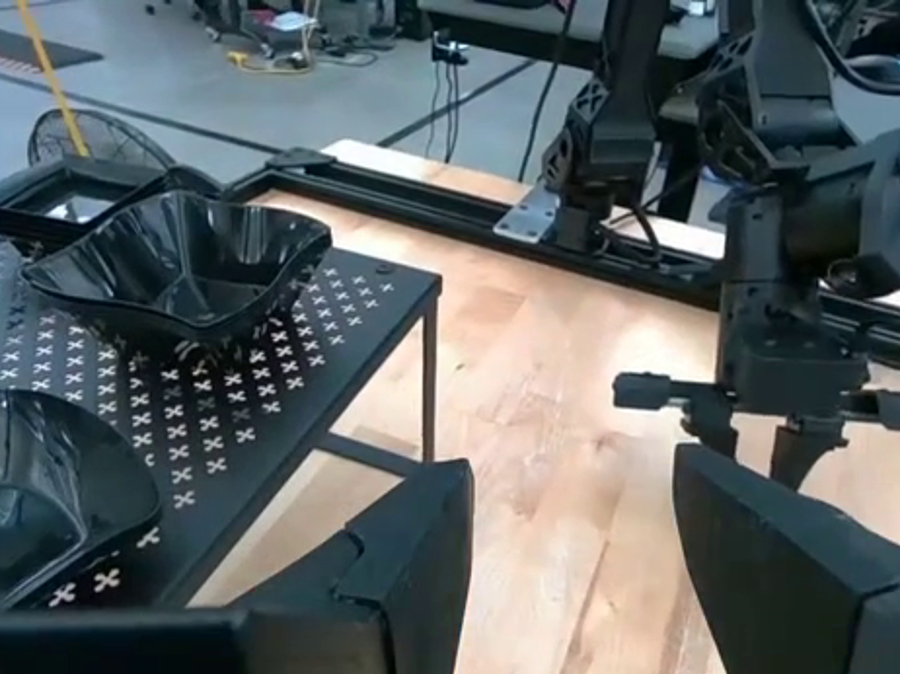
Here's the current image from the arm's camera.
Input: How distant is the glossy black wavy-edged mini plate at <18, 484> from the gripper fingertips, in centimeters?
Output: 17.1 cm
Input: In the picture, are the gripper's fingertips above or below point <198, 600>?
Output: above
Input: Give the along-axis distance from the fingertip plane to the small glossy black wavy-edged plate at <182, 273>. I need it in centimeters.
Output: 18.4 cm
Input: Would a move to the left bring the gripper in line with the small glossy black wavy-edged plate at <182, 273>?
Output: yes
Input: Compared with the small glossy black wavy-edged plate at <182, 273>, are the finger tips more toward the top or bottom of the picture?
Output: bottom
